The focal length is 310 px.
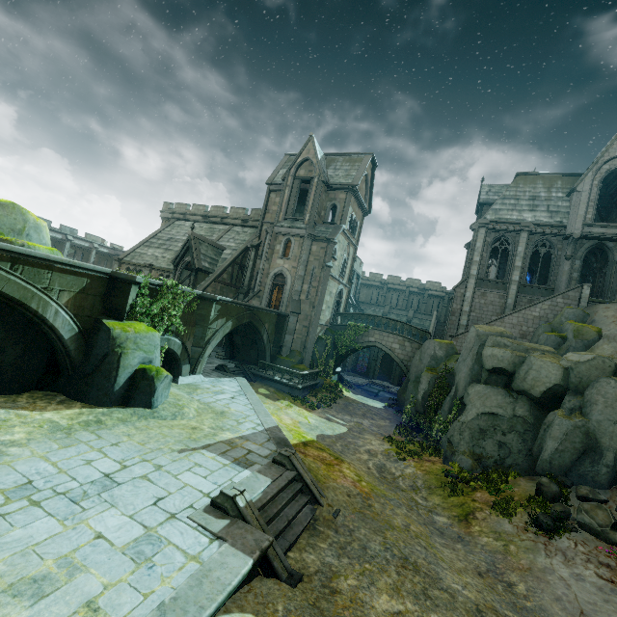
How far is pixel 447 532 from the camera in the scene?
1122 centimetres

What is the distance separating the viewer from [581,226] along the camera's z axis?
82.7ft

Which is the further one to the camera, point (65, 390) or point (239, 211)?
point (239, 211)

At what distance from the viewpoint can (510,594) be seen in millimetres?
8523

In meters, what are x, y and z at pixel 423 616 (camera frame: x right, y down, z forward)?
(2.48, 6.64, 6.65)

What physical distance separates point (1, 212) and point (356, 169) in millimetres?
26520

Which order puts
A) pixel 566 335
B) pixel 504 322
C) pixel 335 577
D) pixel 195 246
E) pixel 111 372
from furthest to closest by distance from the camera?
pixel 195 246 → pixel 504 322 → pixel 566 335 → pixel 111 372 → pixel 335 577

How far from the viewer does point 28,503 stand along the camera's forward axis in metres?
6.14

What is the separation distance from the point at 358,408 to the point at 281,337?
28.3 ft

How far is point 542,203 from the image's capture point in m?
28.1

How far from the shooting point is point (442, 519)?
1199cm

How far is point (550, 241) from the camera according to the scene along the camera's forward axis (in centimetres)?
2698

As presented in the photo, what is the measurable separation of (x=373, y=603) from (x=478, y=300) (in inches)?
1056

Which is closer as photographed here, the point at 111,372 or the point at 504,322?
the point at 111,372

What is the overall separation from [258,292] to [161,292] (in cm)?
1477

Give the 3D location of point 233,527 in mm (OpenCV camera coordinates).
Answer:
(-1624, 4768, 6707)

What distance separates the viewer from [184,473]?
8336 mm

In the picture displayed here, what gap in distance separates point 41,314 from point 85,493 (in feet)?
21.8

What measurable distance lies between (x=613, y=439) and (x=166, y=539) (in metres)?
15.7

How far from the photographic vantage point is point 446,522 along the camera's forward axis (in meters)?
11.8

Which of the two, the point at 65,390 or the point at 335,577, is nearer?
the point at 335,577

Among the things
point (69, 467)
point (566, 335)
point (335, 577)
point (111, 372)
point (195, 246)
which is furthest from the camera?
point (195, 246)

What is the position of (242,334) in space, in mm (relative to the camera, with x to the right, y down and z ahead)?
(-5382, 2082, 25141)
